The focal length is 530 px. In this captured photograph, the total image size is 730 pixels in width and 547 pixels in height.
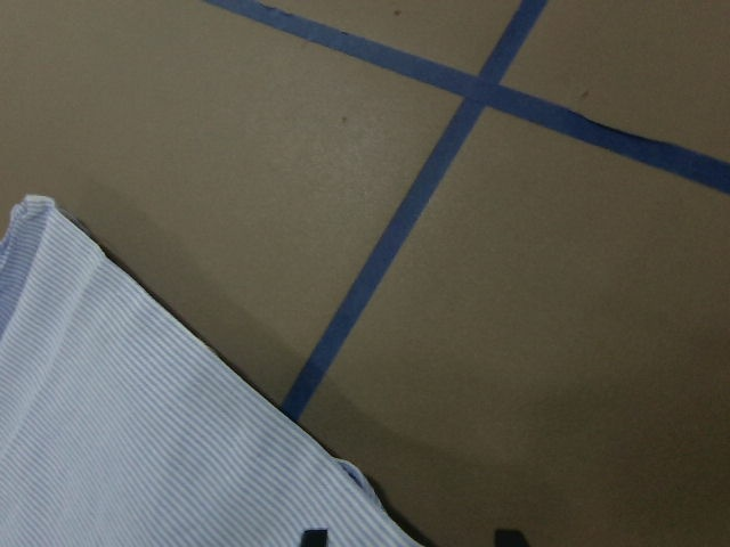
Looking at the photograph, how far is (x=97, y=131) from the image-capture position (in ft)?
1.012

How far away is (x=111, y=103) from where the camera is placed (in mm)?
310

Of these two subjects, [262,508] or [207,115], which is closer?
[262,508]

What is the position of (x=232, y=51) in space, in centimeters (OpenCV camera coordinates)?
(-7.1, -11.7, 28.0)

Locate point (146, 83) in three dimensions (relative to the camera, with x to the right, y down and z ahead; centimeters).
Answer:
(-12.6, -10.8, 30.1)

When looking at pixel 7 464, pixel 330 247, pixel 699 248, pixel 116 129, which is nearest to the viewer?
pixel 699 248

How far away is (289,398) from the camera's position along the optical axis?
218mm

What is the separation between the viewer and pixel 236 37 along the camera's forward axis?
11.08 inches

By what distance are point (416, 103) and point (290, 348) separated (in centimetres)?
11.8

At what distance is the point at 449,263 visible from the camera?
205 millimetres

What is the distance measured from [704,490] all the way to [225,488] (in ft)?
0.548

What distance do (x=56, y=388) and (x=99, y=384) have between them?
0.032m

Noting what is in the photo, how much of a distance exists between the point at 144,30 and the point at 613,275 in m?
0.293

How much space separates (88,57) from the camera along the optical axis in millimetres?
329

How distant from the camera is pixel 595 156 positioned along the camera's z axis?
0.192 m

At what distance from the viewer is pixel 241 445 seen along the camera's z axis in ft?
0.692

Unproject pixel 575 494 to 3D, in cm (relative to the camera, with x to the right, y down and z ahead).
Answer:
(6.7, 7.2, 16.9)

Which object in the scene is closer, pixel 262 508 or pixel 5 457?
pixel 262 508

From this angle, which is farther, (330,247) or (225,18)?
(225,18)

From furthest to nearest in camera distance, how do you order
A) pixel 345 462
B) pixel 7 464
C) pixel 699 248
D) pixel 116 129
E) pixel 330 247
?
pixel 116 129 > pixel 7 464 > pixel 330 247 > pixel 345 462 > pixel 699 248

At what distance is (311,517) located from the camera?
0.195 metres

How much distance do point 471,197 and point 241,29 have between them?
0.165 meters

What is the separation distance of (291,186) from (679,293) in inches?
6.35
